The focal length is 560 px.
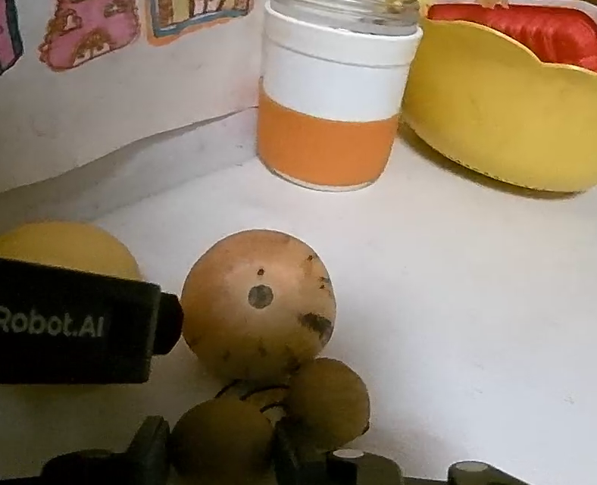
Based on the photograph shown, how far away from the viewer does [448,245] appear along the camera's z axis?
290mm

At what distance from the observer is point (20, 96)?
0.197 m

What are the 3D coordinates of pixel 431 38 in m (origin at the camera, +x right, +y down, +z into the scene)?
(0.077, -0.115, 0.301)

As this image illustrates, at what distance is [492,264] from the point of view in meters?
0.280

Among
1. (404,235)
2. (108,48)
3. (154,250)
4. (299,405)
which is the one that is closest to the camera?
(299,405)

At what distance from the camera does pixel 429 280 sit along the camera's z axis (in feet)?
0.858

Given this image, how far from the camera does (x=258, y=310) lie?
17.2 centimetres

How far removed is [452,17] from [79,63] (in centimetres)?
23.3

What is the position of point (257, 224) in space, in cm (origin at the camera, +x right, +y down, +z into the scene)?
(-2.0, -0.9, 27.9)

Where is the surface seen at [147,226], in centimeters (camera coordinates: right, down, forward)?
(-7.2, -0.8, 26.4)

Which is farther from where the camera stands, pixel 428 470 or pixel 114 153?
pixel 114 153

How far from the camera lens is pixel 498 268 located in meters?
0.279

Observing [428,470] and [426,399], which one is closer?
[428,470]

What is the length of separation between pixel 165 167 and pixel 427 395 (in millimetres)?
178

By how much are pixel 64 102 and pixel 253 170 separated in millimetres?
132

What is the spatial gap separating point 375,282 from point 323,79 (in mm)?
105

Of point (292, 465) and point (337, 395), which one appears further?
point (337, 395)

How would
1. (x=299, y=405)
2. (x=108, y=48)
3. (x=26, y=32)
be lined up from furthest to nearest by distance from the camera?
1. (x=108, y=48)
2. (x=26, y=32)
3. (x=299, y=405)

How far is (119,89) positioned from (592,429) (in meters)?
0.246

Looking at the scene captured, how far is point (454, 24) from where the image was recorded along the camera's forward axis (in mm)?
283

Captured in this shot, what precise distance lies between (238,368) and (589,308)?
19.0cm

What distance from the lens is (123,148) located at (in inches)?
10.64

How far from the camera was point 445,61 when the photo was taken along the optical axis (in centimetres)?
30.5
